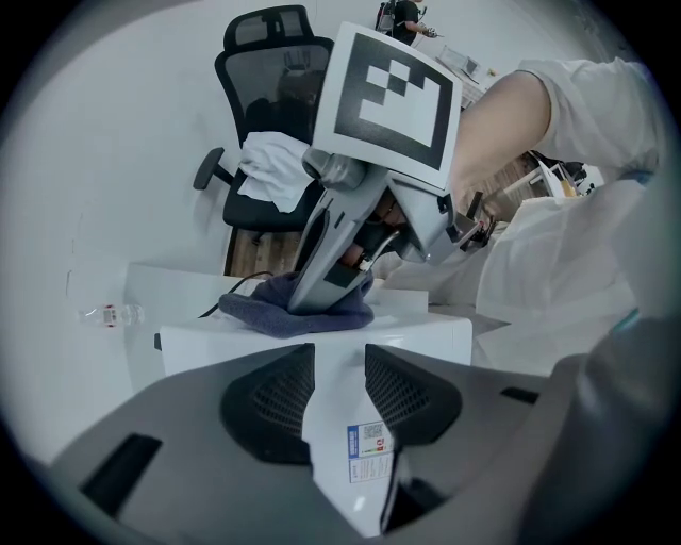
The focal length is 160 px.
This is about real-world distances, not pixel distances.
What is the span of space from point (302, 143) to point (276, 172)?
21.2 centimetres

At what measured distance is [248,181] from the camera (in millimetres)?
692

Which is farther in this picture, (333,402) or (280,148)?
(280,148)

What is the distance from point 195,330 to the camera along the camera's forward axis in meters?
0.104

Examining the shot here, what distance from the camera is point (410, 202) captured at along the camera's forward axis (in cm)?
8.8

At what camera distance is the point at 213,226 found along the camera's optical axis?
81.5 cm

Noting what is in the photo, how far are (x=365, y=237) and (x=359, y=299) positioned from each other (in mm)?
55

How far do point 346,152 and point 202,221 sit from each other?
3.371 ft

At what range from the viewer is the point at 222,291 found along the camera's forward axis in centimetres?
34.3

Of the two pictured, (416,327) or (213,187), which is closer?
(416,327)

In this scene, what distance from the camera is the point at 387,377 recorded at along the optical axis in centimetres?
6.2

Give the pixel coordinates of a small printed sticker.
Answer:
[365, 439]

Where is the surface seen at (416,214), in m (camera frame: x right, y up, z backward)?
(0.048, 0.035, -0.093)

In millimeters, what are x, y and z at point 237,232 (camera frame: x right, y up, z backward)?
(-795, 293, -1107)

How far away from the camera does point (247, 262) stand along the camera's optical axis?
42.59 inches

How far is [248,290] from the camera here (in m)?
0.350

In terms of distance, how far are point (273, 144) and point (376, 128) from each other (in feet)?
2.679

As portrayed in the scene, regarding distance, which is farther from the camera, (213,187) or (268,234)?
(268,234)
